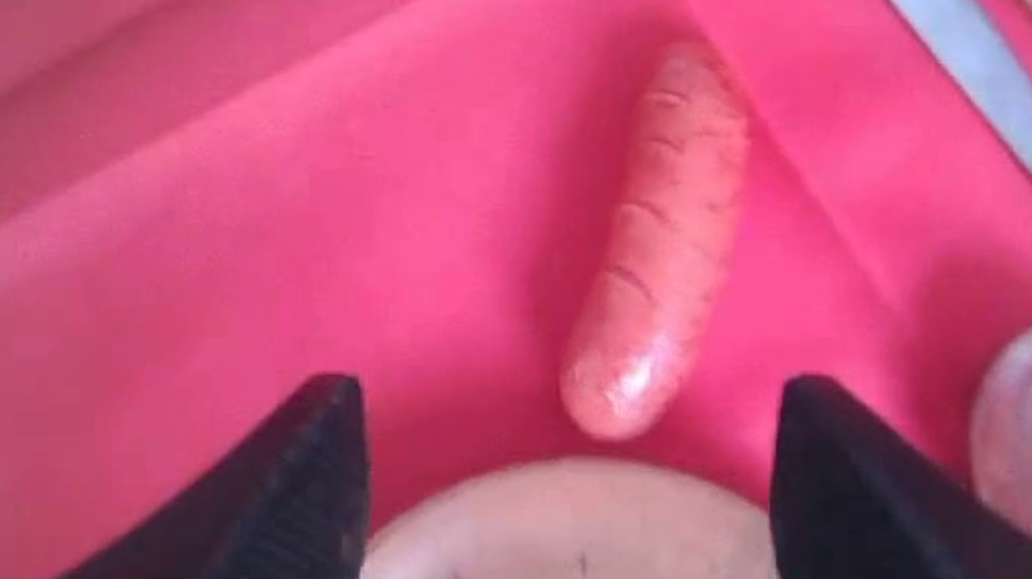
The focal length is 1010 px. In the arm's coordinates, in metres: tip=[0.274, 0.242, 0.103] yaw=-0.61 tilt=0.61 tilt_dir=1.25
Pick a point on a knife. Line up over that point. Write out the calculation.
Knife: pixel (981, 64)
Going straight down, the gripper lands at: (653, 428)
Error right in the image ≈ 0.078 m
Error up in the image ≈ 0.087 m
Image right, in the arm's axes = (cos(yaw), sin(yaw)) = (cos(-0.61), sin(-0.61)) = (0.820, -0.573)
Image up, in the arm's axes = (-sin(yaw), cos(yaw)) = (0.573, 0.820)
Move = error right · image right + error up · image up = 0.078 · (0.820, -0.573) + 0.087 · (0.573, 0.820) = (0.114, 0.027) m
Goal = tip + move = (0.274, 0.242) + (0.114, 0.027) = (0.388, 0.269) m
Distance to move = √(0.114² + 0.027²) = 0.117 m
Lined up before moving (within 0.02 m)? 0.117 ≥ 0.02, so no
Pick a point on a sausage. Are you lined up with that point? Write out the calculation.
Sausage: pixel (664, 238)
Going straight down, the gripper lands at: (653, 428)
Error right in the image ≈ 0.003 m
Error up in the image ≈ 0.041 m
Image right, in the arm's axes = (cos(yaw), sin(yaw)) = (cos(-0.61), sin(-0.61)) = (0.820, -0.573)
Image up, in the arm's axes = (-sin(yaw), cos(yaw)) = (0.573, 0.820)
Move = error right · image right + error up · image up = 0.003 · (0.820, -0.573) + 0.041 · (0.573, 0.820) = (0.026, 0.032) m
Goal = tip + move = (0.274, 0.242) + (0.026, 0.032) = (0.300, 0.274) m
Distance to move = √(0.026² + 0.032²) = 0.041 m
Lined up (within 0.02 m)? 0.041 ≥ 0.02, so no
